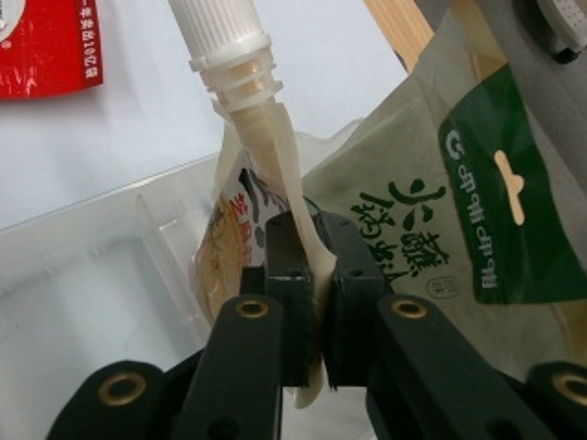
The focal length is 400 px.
Of point x=35, y=26 and the white screw cap near x=222, y=43, which has the smaller depth? Answer in a sentence.
Between point x=35, y=26 and the white screw cap near x=222, y=43, the one that comes first in depth is the white screw cap near x=222, y=43.

Tell me how far into the scene point x=426, y=182 sits, measured from the camera. Answer in a sentence.
In this image, the depth of point x=426, y=182 is roughly 17.6cm.

I'd like to know which is nearer the camera: point x=529, y=59 or point x=358, y=347. Answer in a sentence.
Of point x=529, y=59 and point x=358, y=347, the one in front from the camera's view is point x=358, y=347.

How much farther than point x=452, y=125 is point x=127, y=180 from the camera? Answer in a sentence.
Taking point x=452, y=125 as the reference, point x=127, y=180 is farther away by 8.5cm.

